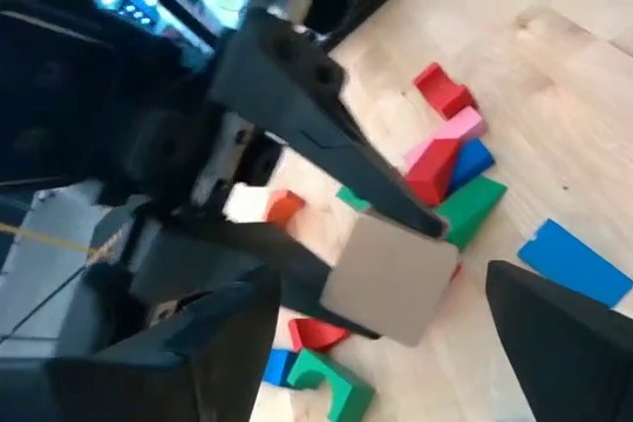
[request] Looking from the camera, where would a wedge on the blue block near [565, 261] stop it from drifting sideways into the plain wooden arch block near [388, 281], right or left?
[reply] left
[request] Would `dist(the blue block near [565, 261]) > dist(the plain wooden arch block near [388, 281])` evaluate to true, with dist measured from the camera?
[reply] yes
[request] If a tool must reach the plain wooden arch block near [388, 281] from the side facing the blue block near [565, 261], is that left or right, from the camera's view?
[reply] right
